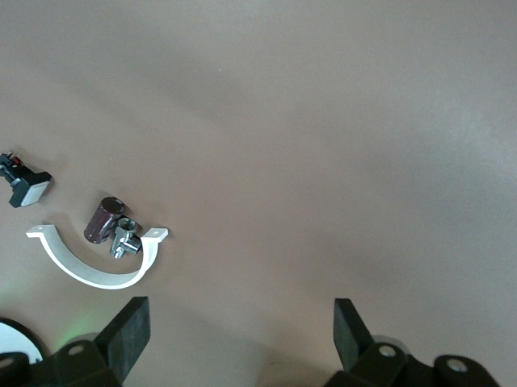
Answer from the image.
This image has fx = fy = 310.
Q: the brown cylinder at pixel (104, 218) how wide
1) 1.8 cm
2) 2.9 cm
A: 2)
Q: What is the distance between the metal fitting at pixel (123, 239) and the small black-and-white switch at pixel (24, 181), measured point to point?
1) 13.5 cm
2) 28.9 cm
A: 1)
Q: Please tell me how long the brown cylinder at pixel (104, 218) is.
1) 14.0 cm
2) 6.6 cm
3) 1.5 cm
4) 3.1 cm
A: 2)
